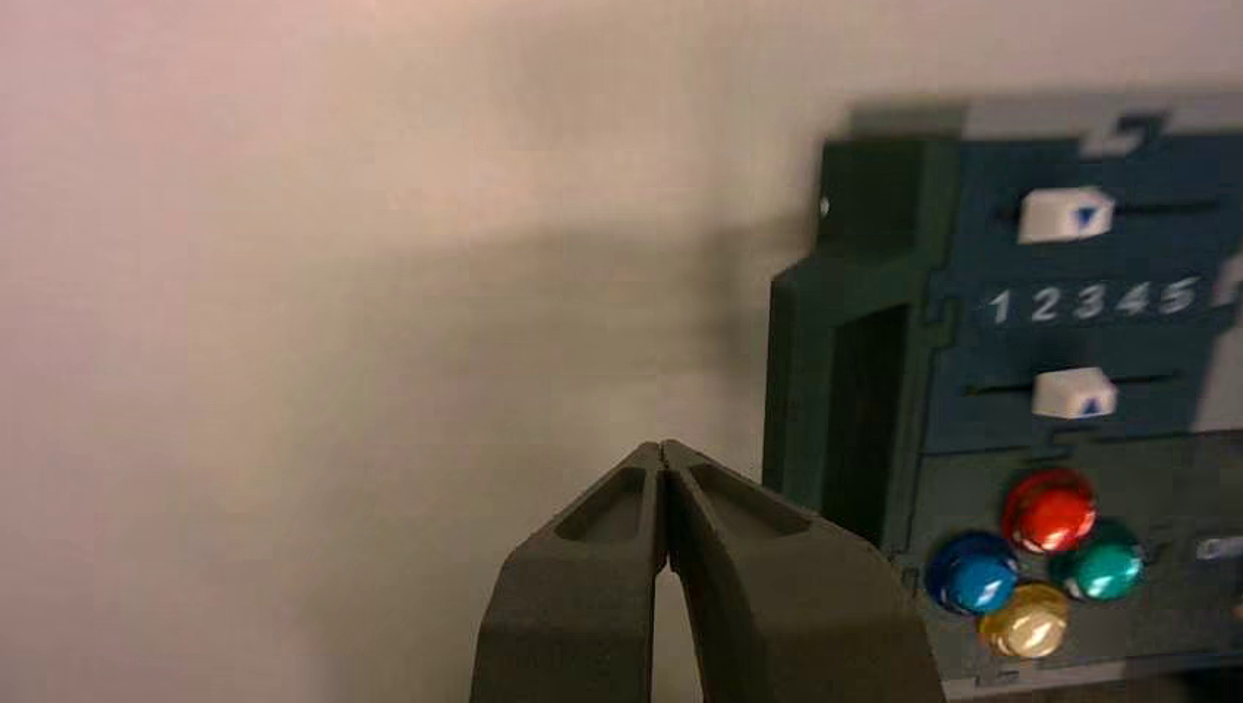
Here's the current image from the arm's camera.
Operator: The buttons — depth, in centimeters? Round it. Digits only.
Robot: 22
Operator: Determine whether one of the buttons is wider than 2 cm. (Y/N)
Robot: Y
